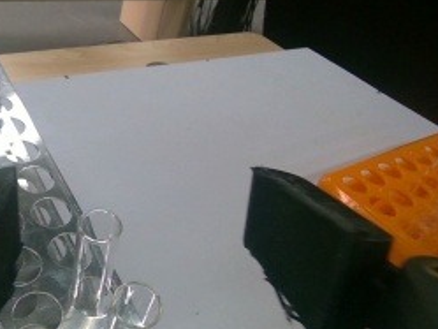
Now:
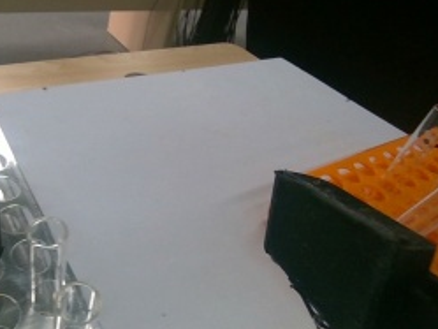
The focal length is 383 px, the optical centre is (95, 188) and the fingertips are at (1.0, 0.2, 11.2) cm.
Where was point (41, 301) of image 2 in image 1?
[81, 299]
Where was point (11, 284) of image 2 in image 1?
[51, 281]
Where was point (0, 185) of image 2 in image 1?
[31, 178]
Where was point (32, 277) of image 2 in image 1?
[77, 274]
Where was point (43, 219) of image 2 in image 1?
[81, 212]
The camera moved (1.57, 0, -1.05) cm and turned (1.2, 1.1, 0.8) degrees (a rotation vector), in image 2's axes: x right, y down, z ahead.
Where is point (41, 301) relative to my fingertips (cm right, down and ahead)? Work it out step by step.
In image 1: (81, 299)
Lens distortion: small
Corrected for the turn = (81, 299) rotated by (-1.2, -1.1, -0.8) degrees = (75, 308)
Parallax in x = 75 − 41 = 34 px
Pixels from centre = 75 − 95 = -20 px
Depth = (focal length × move right − pixels from centre × move ahead) / parallax = (383 × 1.57 − (-20) × (-1.05)) / 34 = (601.31 − 21) / 34 = 580.31 / 34 = 17.1 cm
Right of the camera = (x − centre x) × depth / focal length = (41 − 95) × 17.1 / 383 = -2.4 cm
Down from the camera = (y − centre y) × depth / focal length = (301 − 188) × 17.1 / 383 = 5.0 cm
Offset = (right, down, depth) − fingertips = (-2.4, 5.0, 17.1) − (1.0, 0.2, 11.2) = (-3.4, 4.8, 5.9) cm
If I closed now, would that point be between the fingertips? no
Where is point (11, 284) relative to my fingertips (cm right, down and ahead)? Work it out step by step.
In image 1: (51, 281)
Lens distortion: small
Corrected for the turn = (51, 281) rotated by (-1.2, -1.1, -0.8) degrees = (45, 290)
Parallax in x = 45 − 11 = 34 px
Pixels from centre = 45 − 95 = -50 px
Depth = (focal length × move right − pixels from centre × move ahead) / parallax = (383 × 1.57 − (-50) × (-1.05)) / 34 = (601.31 − 52.5) / 34 = 548.81 / 34 = 16.1 cm
Right of the camera = (x − centre x) × depth / focal length = (11 − 95) × 16.1 / 383 = -3.5 cm
Down from the camera = (y − centre y) × depth / focal length = (284 − 188) × 16.1 / 383 = 4.0 cm
Offset = (right, down, depth) − fingertips = (-3.5, 4.0, 16.1) − (1.0, 0.2, 11.2) = (-4.5, 3.8, 4.9) cm
If I closed now, would that point be between the fingertips? no
